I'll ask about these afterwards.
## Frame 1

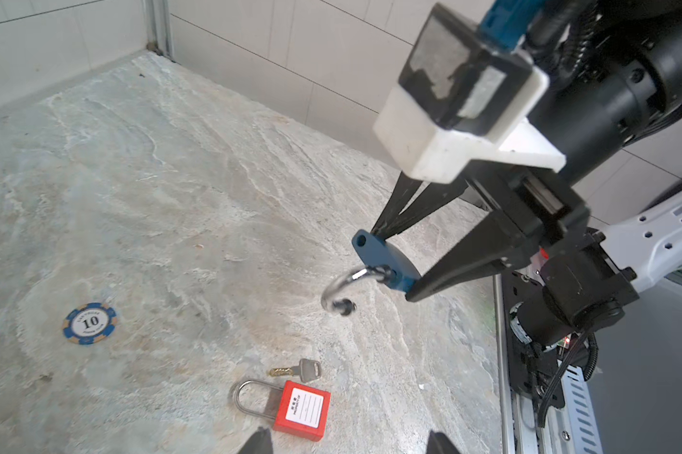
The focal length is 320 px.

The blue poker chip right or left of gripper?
left
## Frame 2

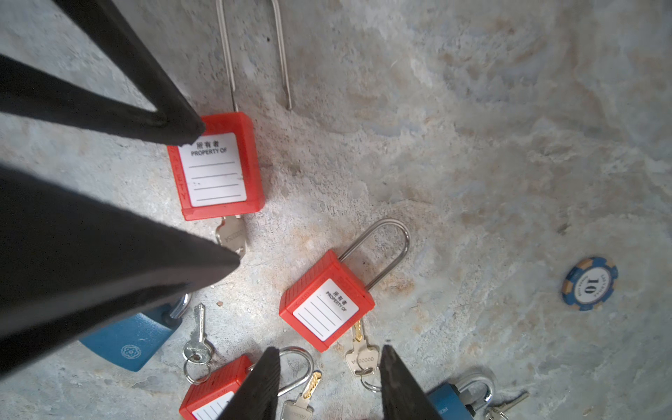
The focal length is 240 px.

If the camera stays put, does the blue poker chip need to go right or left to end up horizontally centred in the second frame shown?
left
